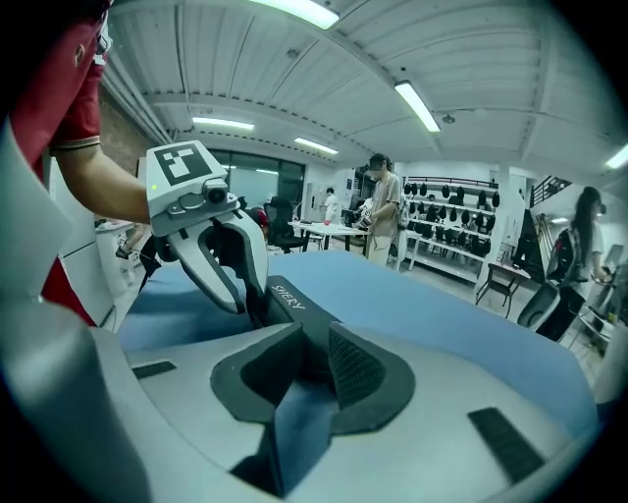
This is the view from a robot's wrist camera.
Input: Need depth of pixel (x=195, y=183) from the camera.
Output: 12 cm
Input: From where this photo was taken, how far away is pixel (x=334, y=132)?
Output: 312 cm
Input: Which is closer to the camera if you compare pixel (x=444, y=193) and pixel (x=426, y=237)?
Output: pixel (x=444, y=193)
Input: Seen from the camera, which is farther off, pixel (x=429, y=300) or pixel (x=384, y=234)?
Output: pixel (x=384, y=234)
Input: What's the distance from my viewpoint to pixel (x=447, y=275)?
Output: 255 cm
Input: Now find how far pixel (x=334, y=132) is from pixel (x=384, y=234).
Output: 319 cm
